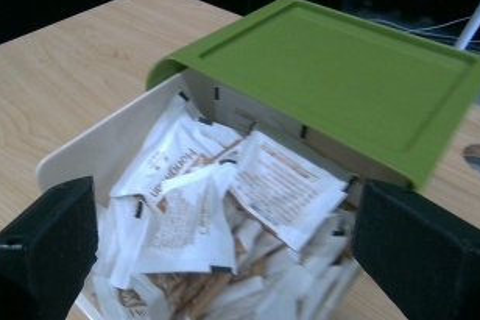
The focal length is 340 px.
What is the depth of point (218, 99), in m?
0.23
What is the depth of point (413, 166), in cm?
13.4
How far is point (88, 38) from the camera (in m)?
0.47
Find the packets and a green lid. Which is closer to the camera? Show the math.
Packets: pixel (204, 222), depth ≈ 15.9 cm
Green lid: pixel (335, 69), depth ≈ 18.9 cm
Compare the depths: 15.9 < 18.9
Closer to the camera: packets
